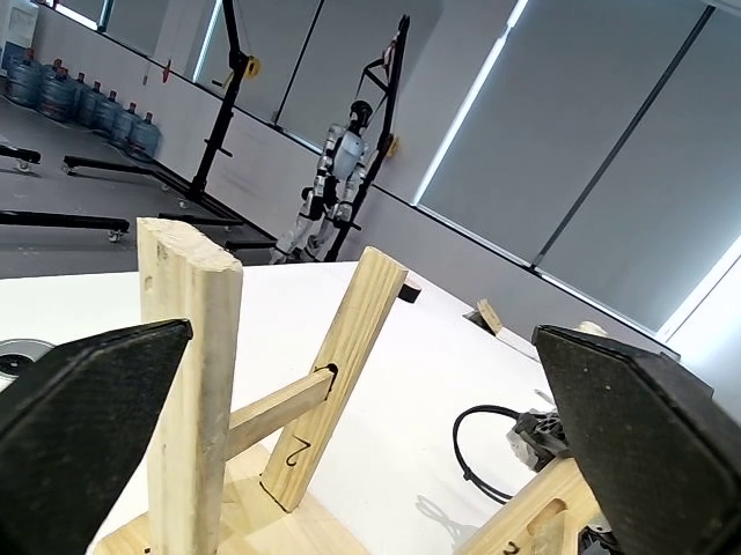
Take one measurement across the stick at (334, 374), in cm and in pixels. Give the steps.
Actual span ≈ 20.0 cm
Endpoints: (277, 501), (388, 257)
Span in the image = √((388 − 277)² + (501 − 257)²) = 268 px
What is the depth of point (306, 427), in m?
0.25
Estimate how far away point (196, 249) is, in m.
0.10
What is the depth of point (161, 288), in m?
0.10
